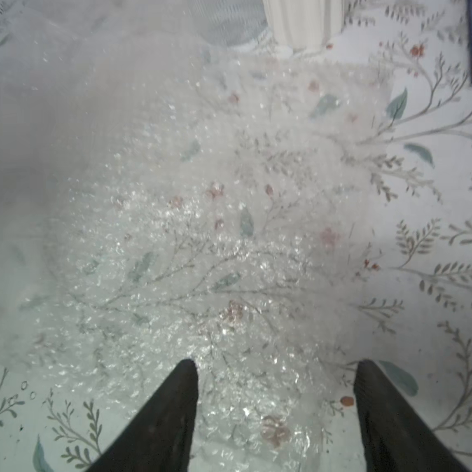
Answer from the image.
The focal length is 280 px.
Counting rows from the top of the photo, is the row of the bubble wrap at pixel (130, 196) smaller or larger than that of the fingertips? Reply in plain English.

The row number is smaller for the bubble wrap at pixel (130, 196).

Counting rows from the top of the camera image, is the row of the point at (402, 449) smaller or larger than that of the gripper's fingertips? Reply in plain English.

The row number is larger for the point at (402, 449).

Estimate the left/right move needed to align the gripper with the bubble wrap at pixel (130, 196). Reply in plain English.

Roughly 14.0 cm to the left for the bubble wrap.

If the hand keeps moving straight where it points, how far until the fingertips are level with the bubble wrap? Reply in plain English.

Still 17.8 cm.

